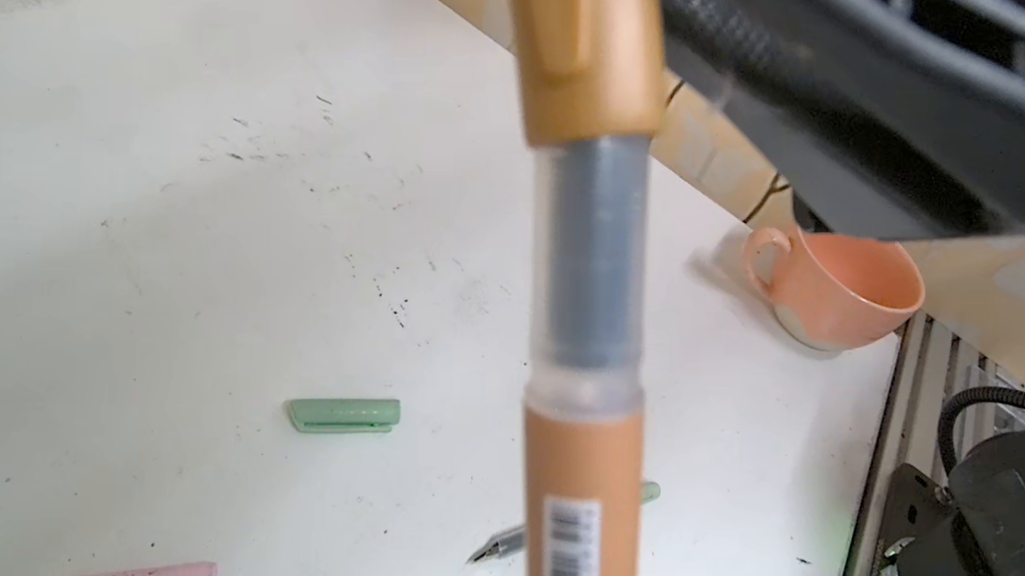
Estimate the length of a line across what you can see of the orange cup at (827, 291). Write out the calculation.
True size ≈ 13.2 cm
Edge pixels: (752, 281), (921, 305)
Apparent size = sqrt((921 - 752)^2 + (305 - 281)^2) = 171 px
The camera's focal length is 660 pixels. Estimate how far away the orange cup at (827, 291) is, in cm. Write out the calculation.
Distance from the camera = focal length * true size / apparent size = 660 * 13.2 / 171 = 50.9 cm
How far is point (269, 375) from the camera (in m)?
0.370
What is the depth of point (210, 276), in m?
0.395
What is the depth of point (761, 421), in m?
0.486
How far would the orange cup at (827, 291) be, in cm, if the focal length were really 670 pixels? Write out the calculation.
Distance from the camera = focal length * true size / apparent size = 670 * 13.2 / 171 = 51.7 cm
